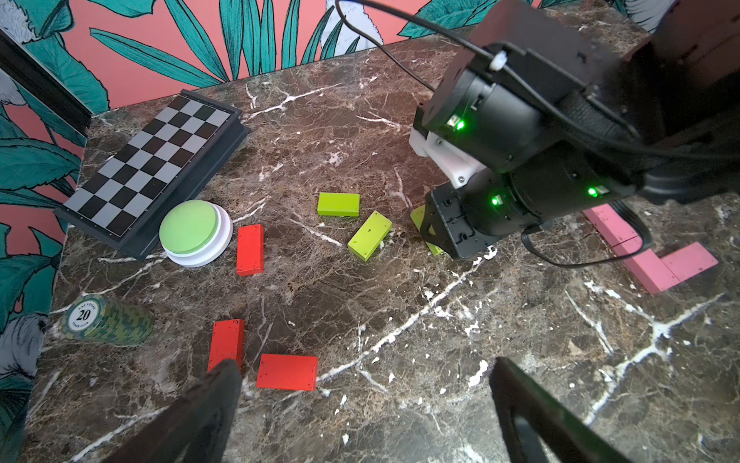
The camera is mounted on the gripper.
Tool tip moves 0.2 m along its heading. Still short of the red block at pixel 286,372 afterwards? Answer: no
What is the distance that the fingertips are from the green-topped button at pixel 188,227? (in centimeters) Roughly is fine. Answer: 32 cm
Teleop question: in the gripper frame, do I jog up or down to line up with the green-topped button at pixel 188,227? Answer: down
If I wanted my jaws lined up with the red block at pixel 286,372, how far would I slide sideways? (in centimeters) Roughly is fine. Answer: left by 8 cm
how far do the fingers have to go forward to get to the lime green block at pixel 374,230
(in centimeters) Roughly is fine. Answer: 24 cm
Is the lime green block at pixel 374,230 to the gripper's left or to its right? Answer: right
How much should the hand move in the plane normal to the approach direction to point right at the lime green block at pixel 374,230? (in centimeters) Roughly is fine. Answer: right by 1 cm and down by 7 cm
